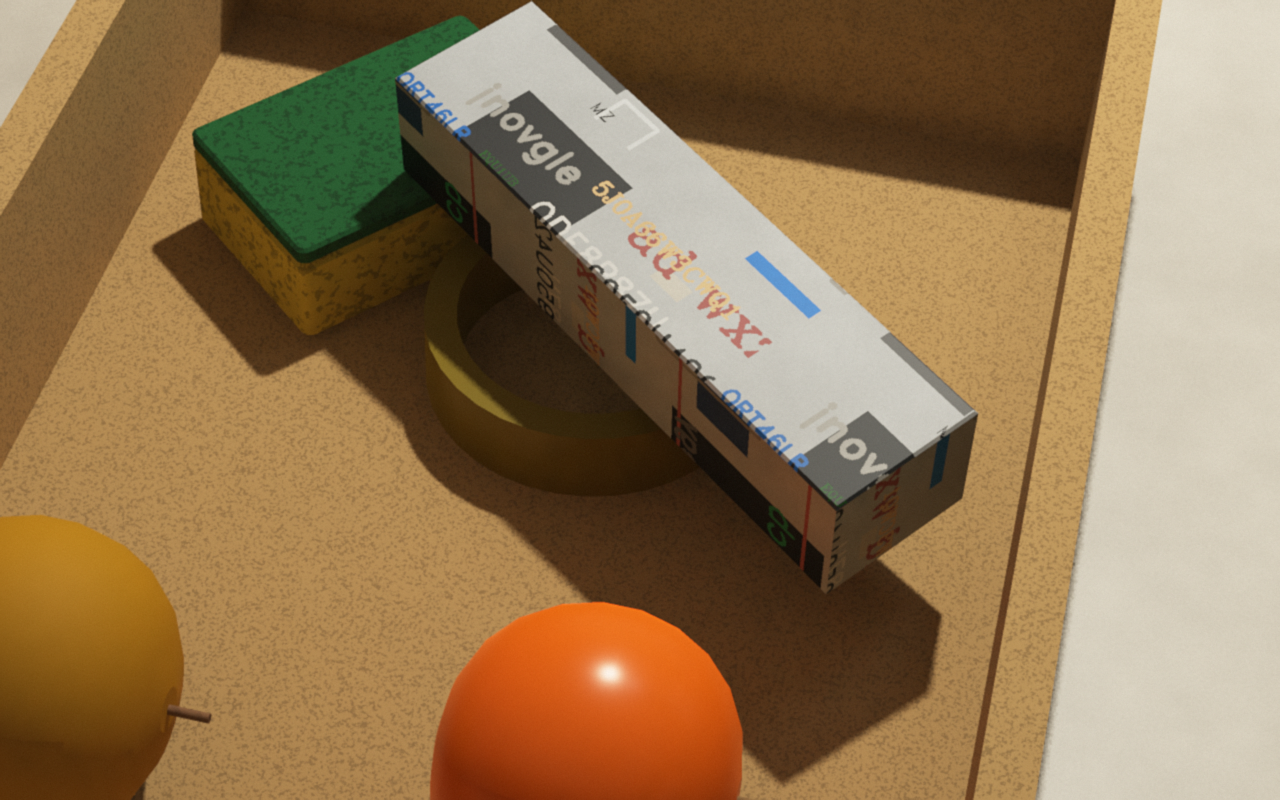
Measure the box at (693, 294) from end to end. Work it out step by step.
Physical size ≈ 18.8 cm
Endpoints: (449, 48), (923, 525)
Size in pixels = √((923 − 449)² + (525 − 48)²) = 672 px
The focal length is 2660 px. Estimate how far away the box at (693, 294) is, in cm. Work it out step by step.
Depth = focal length × physical size / size in pixels = 2660 × 18.8 / 672 = 74.4 cm
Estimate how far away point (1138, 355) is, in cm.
77.8
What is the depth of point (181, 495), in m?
0.72
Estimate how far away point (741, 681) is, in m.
0.69
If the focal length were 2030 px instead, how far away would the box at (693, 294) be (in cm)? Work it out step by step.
Depth = focal length × physical size / size in pixels = 2030 × 18.8 / 672 = 56.8 cm
